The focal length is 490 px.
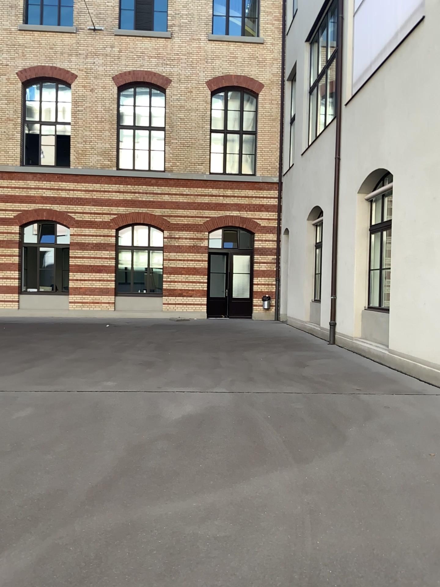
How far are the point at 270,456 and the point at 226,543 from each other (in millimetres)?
1271

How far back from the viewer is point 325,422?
463 centimetres

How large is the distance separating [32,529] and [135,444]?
1351mm

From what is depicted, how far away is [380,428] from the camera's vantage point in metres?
4.49

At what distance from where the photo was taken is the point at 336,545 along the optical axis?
8.26 ft

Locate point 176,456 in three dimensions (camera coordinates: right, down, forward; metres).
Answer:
(-0.34, 1.25, 3.72)

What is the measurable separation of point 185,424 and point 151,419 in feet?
1.16

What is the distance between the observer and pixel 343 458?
146 inches

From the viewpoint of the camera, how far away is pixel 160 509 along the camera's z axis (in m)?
2.89

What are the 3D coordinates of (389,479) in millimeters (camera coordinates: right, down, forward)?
(1156, 1284, 3354)

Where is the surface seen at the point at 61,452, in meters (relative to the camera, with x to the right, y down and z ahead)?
(-1.23, 1.24, 3.78)

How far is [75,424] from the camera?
4422mm

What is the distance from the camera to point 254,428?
4.41 m

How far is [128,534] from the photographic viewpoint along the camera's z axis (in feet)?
8.55

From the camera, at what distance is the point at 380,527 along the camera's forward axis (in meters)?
2.70
